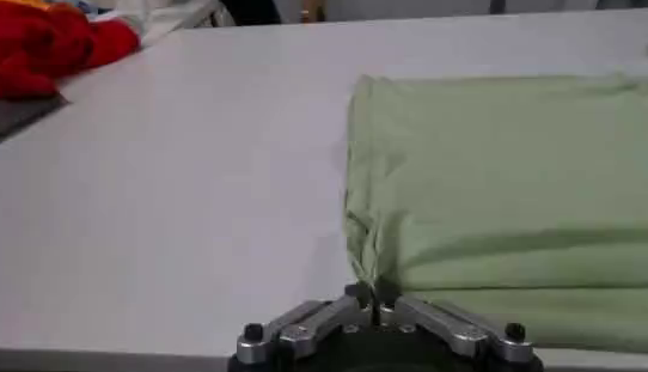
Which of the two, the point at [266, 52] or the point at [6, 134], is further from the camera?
point at [266, 52]
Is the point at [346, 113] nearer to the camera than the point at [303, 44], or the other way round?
point at [346, 113]
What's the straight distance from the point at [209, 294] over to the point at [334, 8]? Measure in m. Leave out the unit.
1.858
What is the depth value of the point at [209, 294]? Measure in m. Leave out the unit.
0.231
